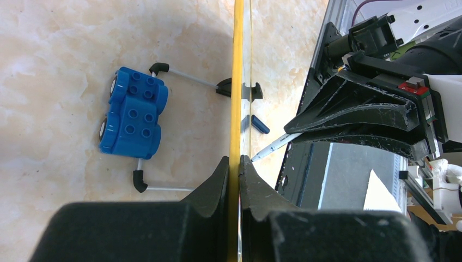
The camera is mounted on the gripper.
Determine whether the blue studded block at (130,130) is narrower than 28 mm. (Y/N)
N.
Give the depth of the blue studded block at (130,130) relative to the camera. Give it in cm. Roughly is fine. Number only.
23
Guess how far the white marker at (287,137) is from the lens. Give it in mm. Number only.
258
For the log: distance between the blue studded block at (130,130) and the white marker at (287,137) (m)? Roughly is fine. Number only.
0.16
